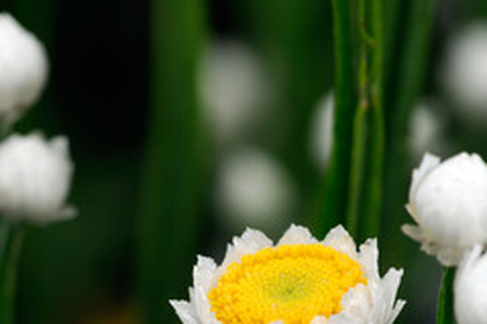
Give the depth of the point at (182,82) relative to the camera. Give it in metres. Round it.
Estimated at 0.27 m.
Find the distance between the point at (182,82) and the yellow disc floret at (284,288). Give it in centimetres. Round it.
~10 cm
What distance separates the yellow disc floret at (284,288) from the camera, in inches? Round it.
7 in or so.
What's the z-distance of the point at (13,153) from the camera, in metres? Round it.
Looks like 0.22 m.
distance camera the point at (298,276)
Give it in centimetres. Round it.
The camera is 18 cm from the point at (298,276).
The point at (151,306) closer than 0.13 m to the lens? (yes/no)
No
